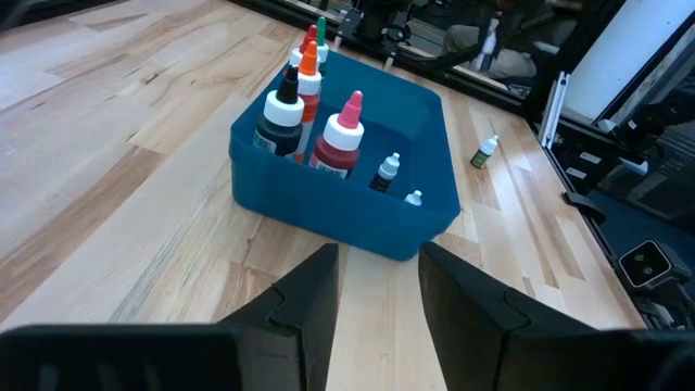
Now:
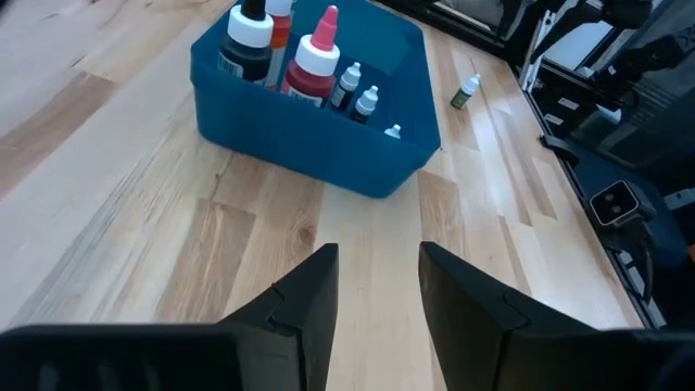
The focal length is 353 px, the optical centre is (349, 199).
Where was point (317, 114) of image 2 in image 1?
[342, 185]
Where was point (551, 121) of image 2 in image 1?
[573, 174]
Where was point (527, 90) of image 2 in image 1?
[546, 146]
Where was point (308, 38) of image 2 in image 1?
[335, 117]
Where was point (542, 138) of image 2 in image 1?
[564, 195]
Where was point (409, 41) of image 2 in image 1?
[429, 109]
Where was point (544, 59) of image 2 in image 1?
[562, 115]
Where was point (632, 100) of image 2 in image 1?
[656, 153]
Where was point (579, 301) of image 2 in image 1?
hidden
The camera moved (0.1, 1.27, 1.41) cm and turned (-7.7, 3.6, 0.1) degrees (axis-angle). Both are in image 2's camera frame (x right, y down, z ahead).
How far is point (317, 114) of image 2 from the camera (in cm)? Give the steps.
Same point in image 1: (342, 185)
Lens distortion: small
Without the rotation = (342, 185) rotated by (7.7, -3.6, -0.1) degrees = (319, 137)
Disparity in y = 137 − 114 = 23 px
Pixels from centre = 137 − 199 = -62 px
Depth = (focal length × move down − pixels from centre × move ahead) ÷ disparity = (353 × 1.27 − (-62) × 1.41) ÷ 23 = (448.31 − (-87.42)) ÷ 23 = 535.73 ÷ 23 = 23.3 cm
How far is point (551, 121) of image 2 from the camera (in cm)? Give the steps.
Same point in image 1: (573, 174)
Lens distortion: small
Without the rotation = (573, 174) rotated by (7.7, -3.6, -0.1) degrees = (547, 127)
Disparity in y = 127 − 121 = 6 px, too small to triangulate
Depth ≈ 80.1 cm
